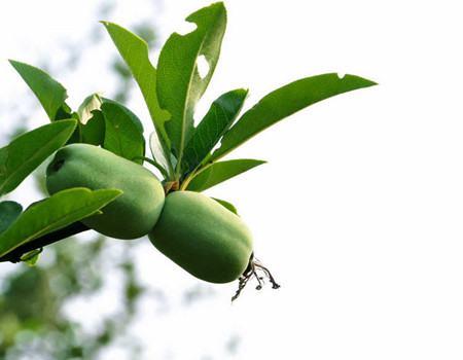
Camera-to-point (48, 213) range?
524mm

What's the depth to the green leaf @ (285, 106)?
599mm

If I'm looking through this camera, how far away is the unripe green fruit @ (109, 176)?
555mm

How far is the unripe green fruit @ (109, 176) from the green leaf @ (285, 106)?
88mm

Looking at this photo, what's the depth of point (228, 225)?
589mm

